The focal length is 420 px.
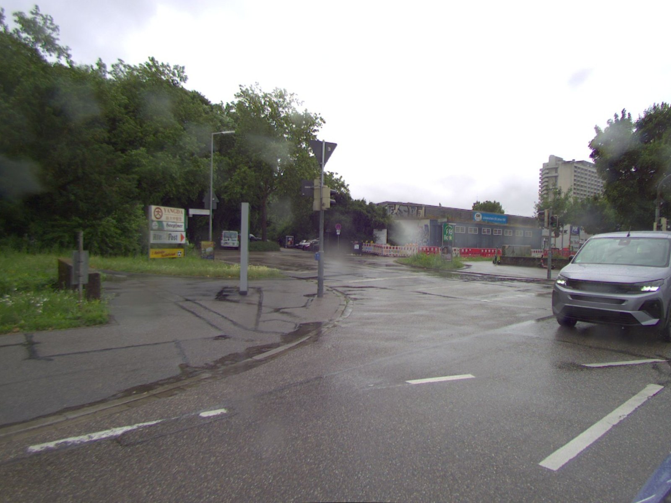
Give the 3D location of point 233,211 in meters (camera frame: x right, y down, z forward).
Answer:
(-14.15, -5.32, 58.37)

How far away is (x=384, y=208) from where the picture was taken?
158 feet

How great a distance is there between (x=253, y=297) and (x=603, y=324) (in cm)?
773

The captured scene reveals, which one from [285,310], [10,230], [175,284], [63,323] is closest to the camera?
[63,323]

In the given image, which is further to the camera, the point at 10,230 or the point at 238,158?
the point at 238,158

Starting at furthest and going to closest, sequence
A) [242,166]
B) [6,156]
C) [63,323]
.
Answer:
[242,166]
[6,156]
[63,323]

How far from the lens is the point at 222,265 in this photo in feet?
60.8

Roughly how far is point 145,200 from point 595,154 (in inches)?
1539

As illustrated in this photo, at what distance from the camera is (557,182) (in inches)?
1436

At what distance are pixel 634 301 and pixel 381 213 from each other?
136 ft

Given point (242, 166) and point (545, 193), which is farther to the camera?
point (242, 166)

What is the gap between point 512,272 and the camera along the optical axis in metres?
22.0

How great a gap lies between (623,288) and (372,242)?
125 ft

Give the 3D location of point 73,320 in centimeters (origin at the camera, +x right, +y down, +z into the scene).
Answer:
(-434, 110, 709)

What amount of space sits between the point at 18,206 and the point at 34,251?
7.73 feet

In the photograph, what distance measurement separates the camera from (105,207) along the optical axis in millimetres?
23749

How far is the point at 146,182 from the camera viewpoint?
1586 inches

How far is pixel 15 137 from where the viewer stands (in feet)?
68.6

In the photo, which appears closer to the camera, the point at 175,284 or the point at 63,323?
the point at 63,323

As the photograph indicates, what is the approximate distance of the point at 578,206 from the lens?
3488 cm

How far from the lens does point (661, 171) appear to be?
26277mm

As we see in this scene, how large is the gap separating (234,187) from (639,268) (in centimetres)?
3807

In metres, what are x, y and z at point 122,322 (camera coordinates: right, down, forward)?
(-3.70, 1.18, 7.40)
